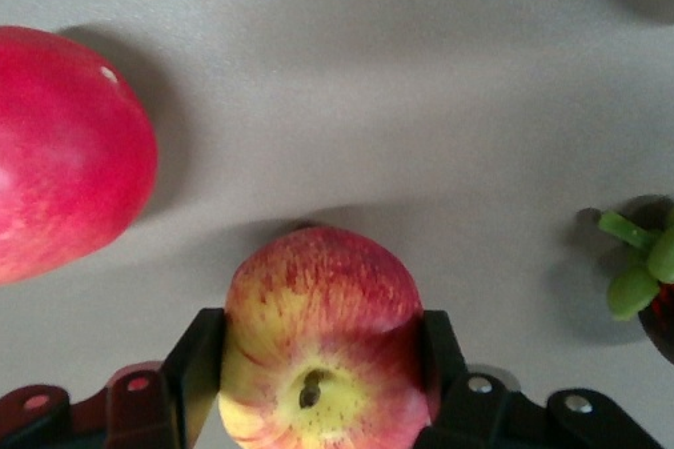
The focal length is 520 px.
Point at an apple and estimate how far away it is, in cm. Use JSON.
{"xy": [40, 149], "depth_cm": 12.9}
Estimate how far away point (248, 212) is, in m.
0.20
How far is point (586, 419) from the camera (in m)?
0.10
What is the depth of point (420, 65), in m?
0.19
